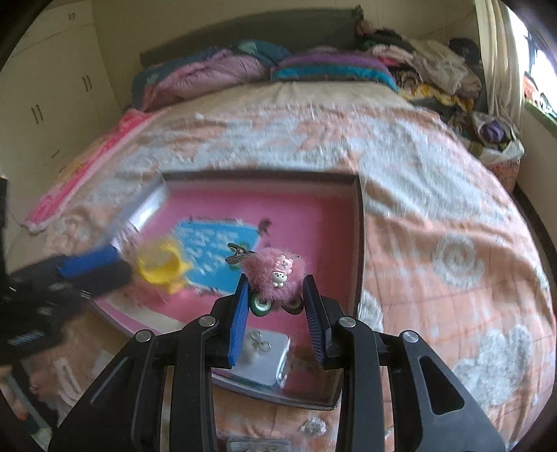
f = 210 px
Input: Distance of the pink fluffy clip at pixel 273,275 from the lens?
A. 11 centimeters B. 7 centimeters
Output: A. 11 centimeters
Input: Guess how far the surface at 138,208 is from the lens.
A. 7 centimeters B. 3 centimeters C. 14 centimeters D. 27 centimeters
Output: D. 27 centimeters
Input: nearer the camera? the surface at 307,364 or the surface at 219,361
A. the surface at 219,361 B. the surface at 307,364
Output: A. the surface at 219,361
Input: What's the range from the camera to the surface at 337,169?
A. 62 centimeters B. 274 centimeters C. 130 centimeters D. 30 centimeters
Output: D. 30 centimeters
Input: farther from camera: the surface at 348,350 or the surface at 120,215?
A. the surface at 120,215 B. the surface at 348,350
Output: A. the surface at 120,215
Input: The surface at 317,104 — depth?
A. 29 centimeters B. 8 centimeters C. 54 centimeters D. 16 centimeters
Output: C. 54 centimeters
Input: What's the spatial distance between the pink fluffy clip at pixel 273,275 and the surface at 219,361?
A. 5 centimeters B. 15 centimeters C. 9 centimeters
Output: A. 5 centimeters
